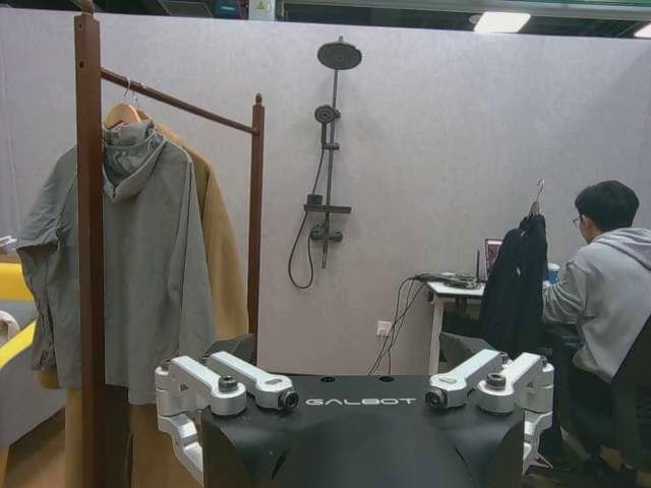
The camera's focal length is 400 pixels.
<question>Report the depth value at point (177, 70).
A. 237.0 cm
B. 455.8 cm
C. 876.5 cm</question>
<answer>A</answer>
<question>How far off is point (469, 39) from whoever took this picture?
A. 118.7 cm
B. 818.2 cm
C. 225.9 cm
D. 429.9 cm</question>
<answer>C</answer>
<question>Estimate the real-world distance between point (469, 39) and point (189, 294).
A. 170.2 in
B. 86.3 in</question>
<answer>B</answer>
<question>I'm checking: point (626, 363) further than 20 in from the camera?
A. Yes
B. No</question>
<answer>A</answer>
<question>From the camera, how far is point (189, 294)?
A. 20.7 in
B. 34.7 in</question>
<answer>B</answer>
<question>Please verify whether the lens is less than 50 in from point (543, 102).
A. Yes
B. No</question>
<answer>B</answer>
